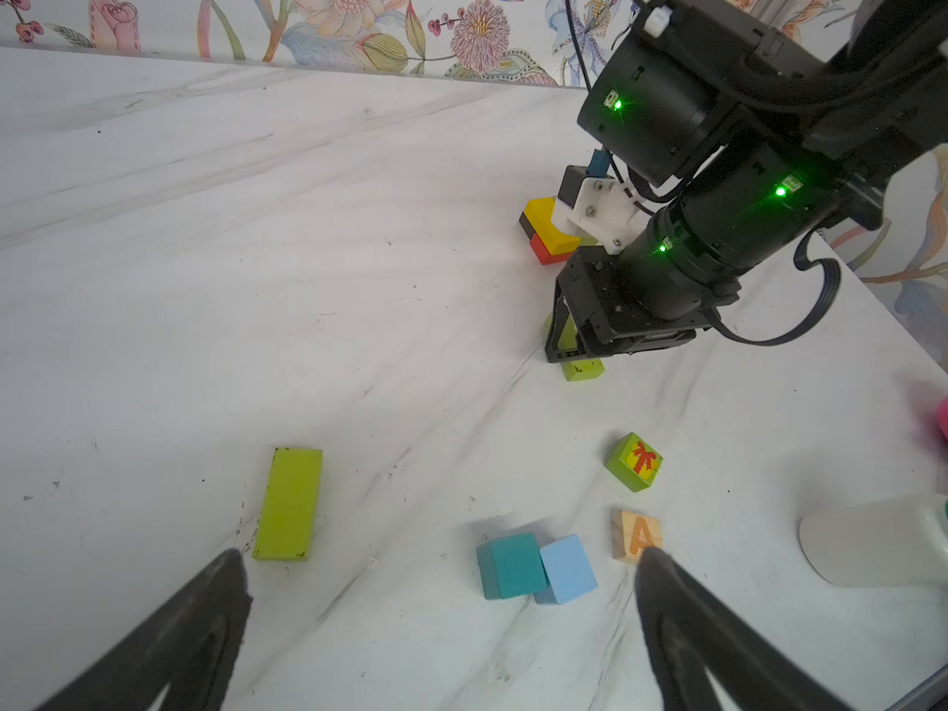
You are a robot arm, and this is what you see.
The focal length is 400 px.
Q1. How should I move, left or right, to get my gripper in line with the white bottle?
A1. right

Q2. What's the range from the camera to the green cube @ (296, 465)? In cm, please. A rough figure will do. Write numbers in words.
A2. twenty-five centimetres

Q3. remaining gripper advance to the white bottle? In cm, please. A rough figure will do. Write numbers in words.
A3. eleven centimetres

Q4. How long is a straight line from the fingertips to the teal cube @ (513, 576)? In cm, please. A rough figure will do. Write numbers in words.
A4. sixteen centimetres

